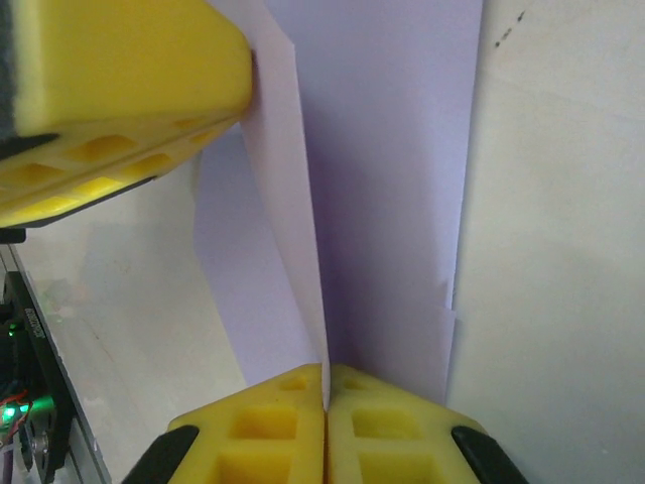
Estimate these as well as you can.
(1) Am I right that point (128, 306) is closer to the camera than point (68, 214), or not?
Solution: No.
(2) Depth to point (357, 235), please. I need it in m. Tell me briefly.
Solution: That's 0.095 m.
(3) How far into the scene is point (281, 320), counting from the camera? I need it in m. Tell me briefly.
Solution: Roughly 0.113 m.
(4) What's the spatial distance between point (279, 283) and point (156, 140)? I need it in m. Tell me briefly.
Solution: About 0.054 m.
